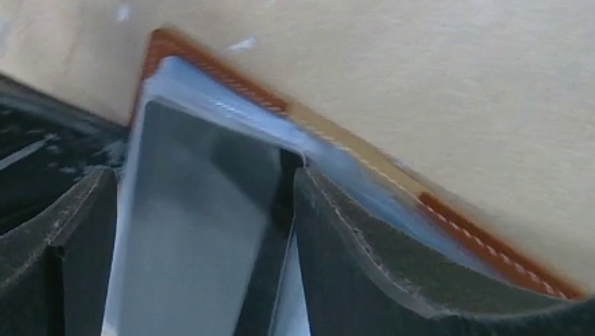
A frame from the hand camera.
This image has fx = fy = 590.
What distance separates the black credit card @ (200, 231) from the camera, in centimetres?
17.5 centimetres
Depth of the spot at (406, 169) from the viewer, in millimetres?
150 millimetres
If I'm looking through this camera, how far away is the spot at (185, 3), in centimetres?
18.1 centimetres
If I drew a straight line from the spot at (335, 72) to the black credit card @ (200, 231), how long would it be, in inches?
2.4 inches
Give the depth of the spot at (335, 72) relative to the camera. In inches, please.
6.1 inches
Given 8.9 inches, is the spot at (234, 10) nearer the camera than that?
yes
